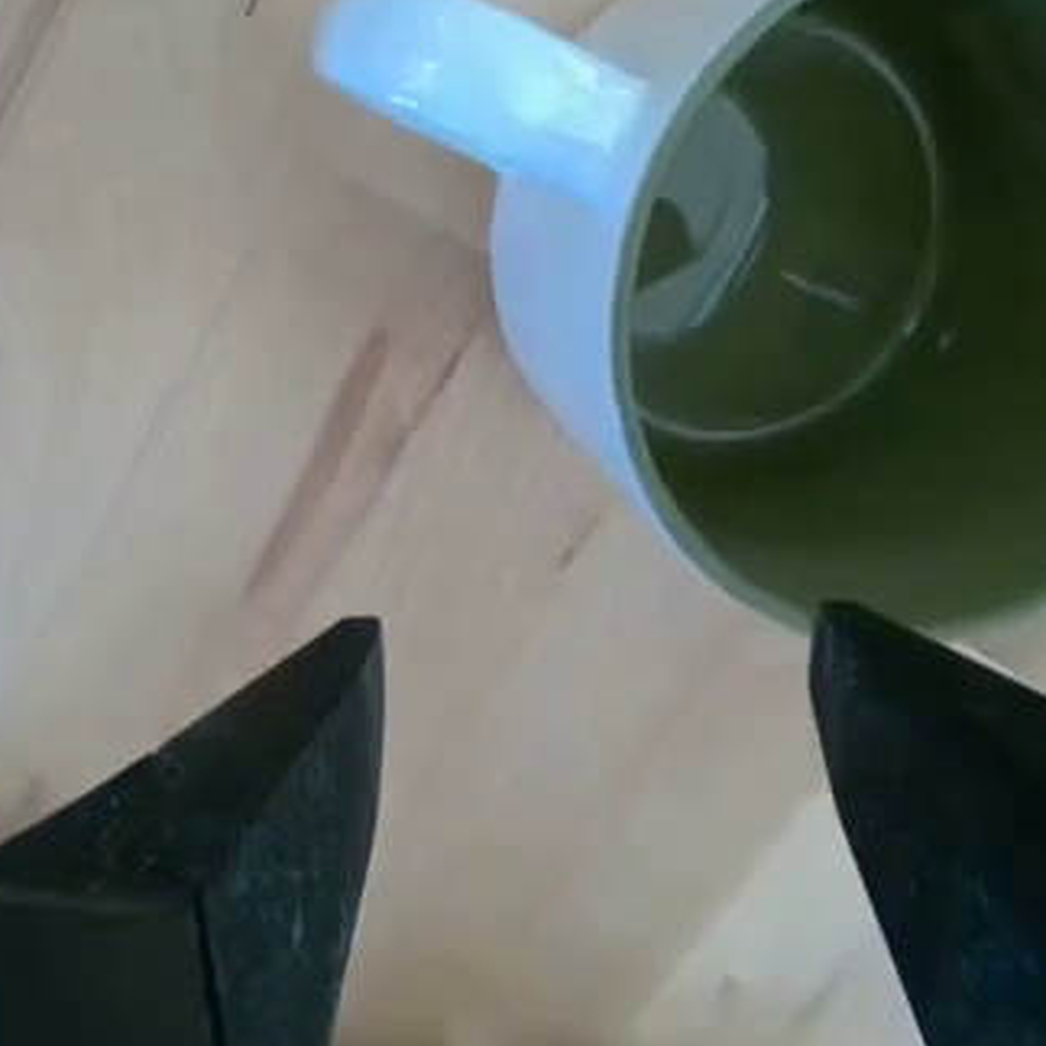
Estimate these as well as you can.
Question: From the camera's view, to reach the handle, which way must the mug travel horizontally?
Options: right | left
Answer: left

Question: does moving the mug to the handle mean bringing it closer to the camera or farther from the camera?
Options: closer | farther
Answer: closer

Question: Is the handle too wide for the fingers, given they open to 3 cm?
Options: No | Yes
Answer: No

